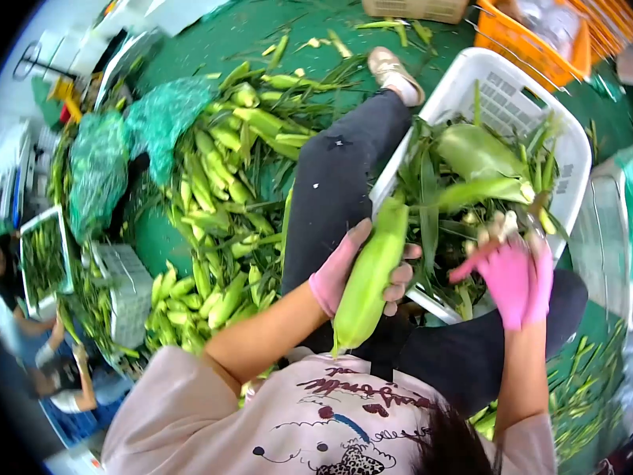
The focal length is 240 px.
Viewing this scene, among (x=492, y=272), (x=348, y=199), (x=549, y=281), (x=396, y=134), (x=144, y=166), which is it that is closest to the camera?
(x=549, y=281)

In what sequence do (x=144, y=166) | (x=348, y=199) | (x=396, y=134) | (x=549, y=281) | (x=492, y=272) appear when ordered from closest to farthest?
(x=549, y=281) < (x=492, y=272) < (x=348, y=199) < (x=396, y=134) < (x=144, y=166)

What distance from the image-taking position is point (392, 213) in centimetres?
28.7

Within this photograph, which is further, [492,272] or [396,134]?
[396,134]

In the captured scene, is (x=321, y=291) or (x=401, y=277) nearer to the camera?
(x=401, y=277)

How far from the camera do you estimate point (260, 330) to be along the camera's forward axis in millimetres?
319

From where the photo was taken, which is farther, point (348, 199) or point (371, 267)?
point (348, 199)

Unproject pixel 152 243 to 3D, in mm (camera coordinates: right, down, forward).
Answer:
(-796, 32, 979)

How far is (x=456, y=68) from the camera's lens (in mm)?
369

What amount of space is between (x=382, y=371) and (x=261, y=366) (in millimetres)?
170

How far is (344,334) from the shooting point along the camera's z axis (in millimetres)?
271

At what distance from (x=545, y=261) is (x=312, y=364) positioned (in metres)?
0.321

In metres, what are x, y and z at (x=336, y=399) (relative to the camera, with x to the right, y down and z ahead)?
(0.015, 0.151, 0.190)

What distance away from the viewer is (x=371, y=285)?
0.270 meters

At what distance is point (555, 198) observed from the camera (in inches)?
15.25

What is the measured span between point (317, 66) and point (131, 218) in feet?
3.829

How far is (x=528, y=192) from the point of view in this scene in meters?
0.248

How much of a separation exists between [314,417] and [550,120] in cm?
80.0

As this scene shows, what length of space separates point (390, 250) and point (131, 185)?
4.453 ft

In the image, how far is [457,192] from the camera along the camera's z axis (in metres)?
0.309

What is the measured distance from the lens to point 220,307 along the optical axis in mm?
739

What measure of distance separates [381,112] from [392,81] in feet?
0.621

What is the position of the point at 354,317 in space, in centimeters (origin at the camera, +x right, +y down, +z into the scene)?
(4.4, 9.3, 26.9)
